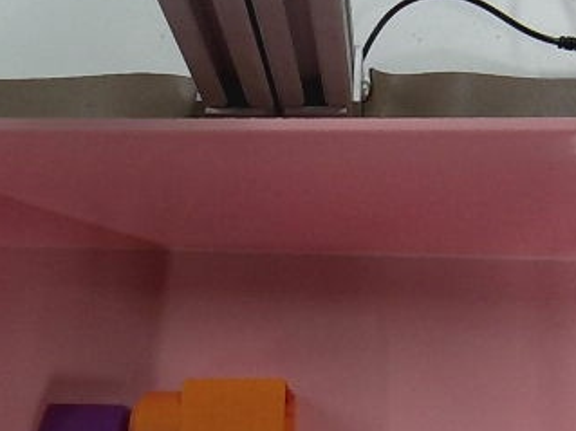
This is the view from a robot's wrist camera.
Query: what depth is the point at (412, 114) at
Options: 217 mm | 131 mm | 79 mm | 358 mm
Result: 358 mm
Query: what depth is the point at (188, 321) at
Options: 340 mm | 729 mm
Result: 340 mm
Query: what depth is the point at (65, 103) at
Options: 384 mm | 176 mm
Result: 384 mm
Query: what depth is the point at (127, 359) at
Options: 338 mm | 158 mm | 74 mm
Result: 338 mm
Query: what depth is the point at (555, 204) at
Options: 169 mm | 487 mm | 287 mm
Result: 287 mm
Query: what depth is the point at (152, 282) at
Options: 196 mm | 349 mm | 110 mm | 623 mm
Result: 349 mm
